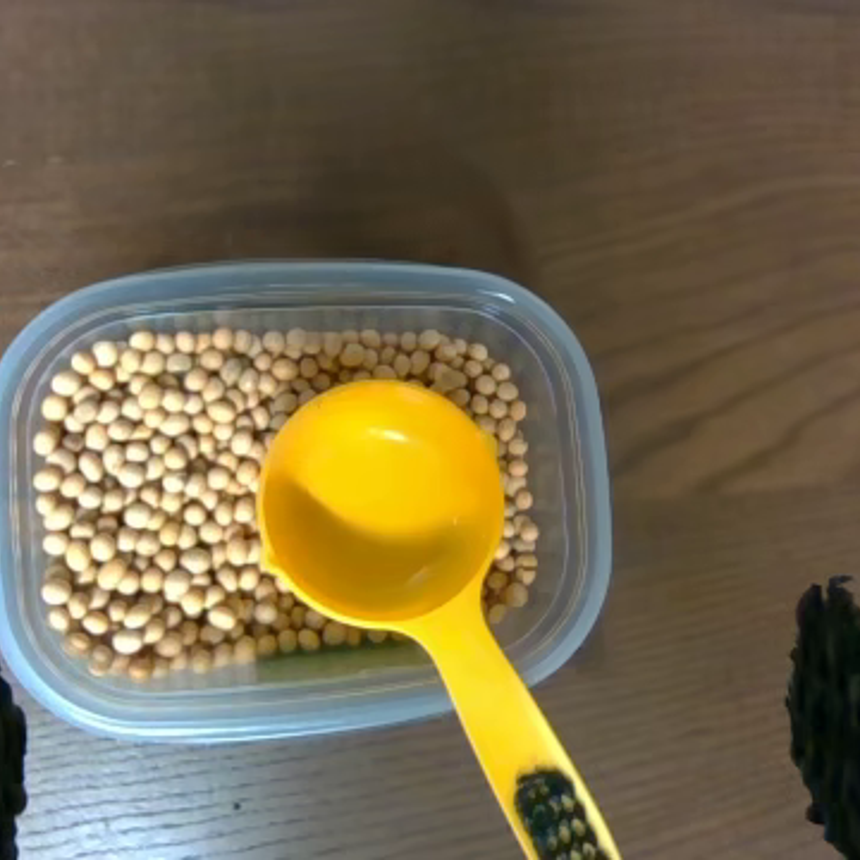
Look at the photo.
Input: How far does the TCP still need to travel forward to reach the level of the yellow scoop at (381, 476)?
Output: 11.5 cm
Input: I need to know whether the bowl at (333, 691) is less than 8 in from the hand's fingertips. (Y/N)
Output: Y
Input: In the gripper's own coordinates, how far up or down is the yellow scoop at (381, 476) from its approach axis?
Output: down: 2.9 cm
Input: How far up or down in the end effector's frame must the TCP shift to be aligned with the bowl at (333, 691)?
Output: down: 7.6 cm
